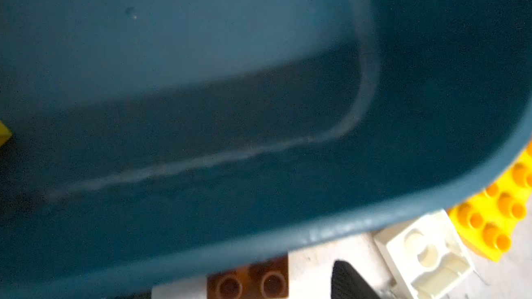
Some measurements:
Operator: Of the two ends of the x-interval covering the white brick near (424,266) and the small brown brick near (247,283), which, left or right, is set by the small brown brick near (247,283)?
Robot: Left.
Operator: Would nudging the white brick near (424,266) a little to the left in the camera's view make the gap between the white brick near (424,266) and the gripper larger or smaller?
Robot: Smaller.
